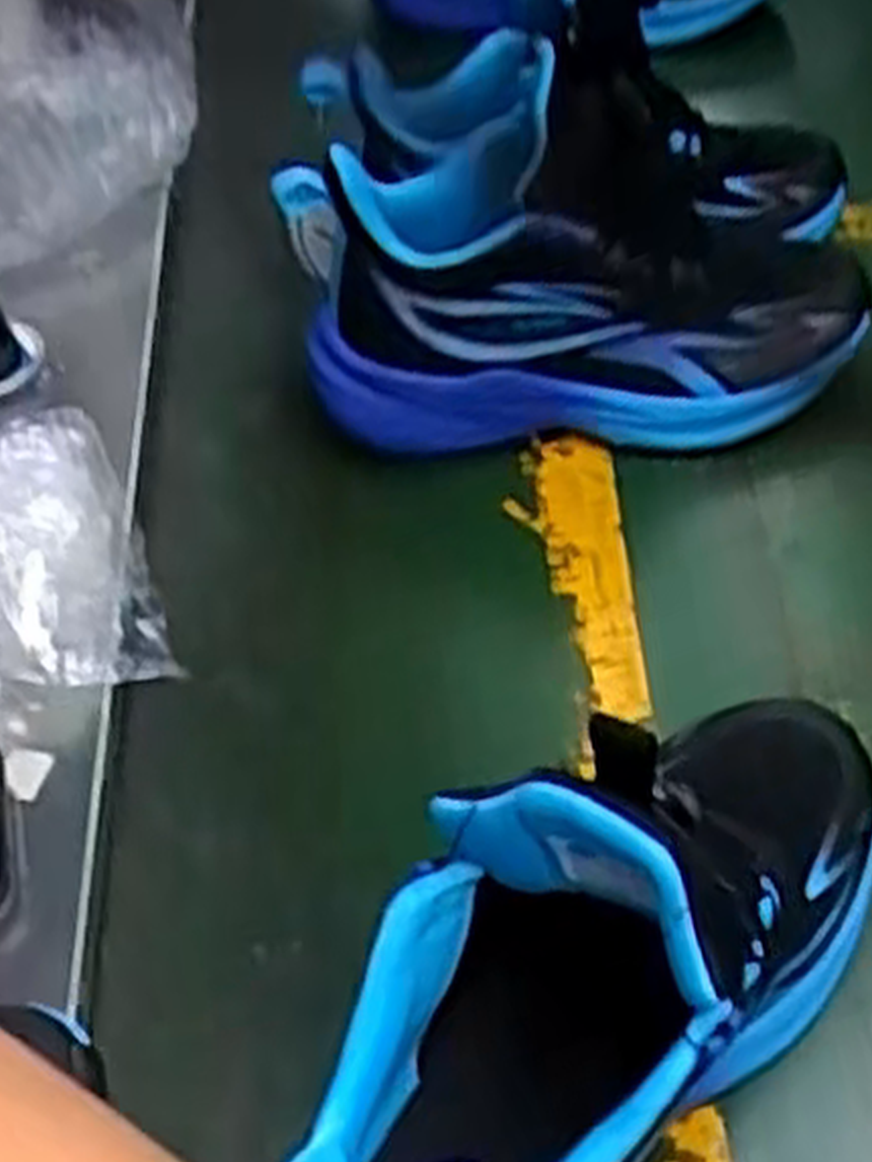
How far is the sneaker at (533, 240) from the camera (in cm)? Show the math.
Opposite edges: (297, 255), (860, 259)
Real size parallel to the image plane ≈ 22.7 cm
Size in pixels = √((860 − 297)² + (259 − 255)²) = 563 px
Focal length ≈ 1580 px
Distance from the camera = focal length × real size ÷ size in pixels = 1580 × 22.7 ÷ 563 = 63.7 cm
